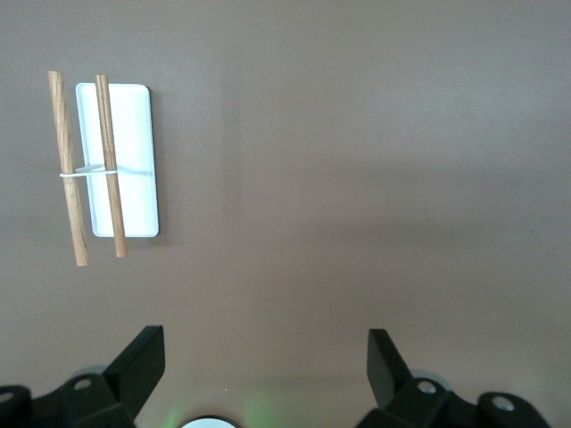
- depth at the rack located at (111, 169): 45.1 cm.
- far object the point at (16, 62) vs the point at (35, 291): The point at (35, 291).
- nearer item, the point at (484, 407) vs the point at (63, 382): The point at (484, 407).
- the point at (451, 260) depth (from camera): 63.0 cm.
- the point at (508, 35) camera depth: 53.9 cm.
